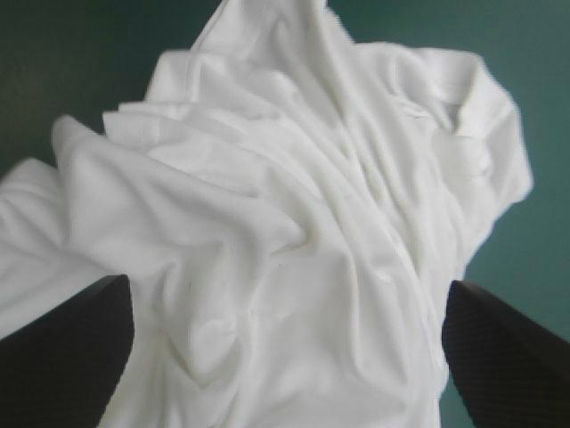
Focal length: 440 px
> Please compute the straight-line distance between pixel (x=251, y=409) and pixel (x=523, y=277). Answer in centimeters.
Roughly 16.7cm in a straight line.
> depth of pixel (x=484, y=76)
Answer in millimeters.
240mm or so.
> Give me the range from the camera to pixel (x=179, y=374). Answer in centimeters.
Roughly 16.7cm from the viewpoint.
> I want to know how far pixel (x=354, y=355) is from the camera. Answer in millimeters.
The depth is 180mm.
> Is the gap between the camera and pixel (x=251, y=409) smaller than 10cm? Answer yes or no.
no
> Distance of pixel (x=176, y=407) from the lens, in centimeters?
Depth: 16.4cm.
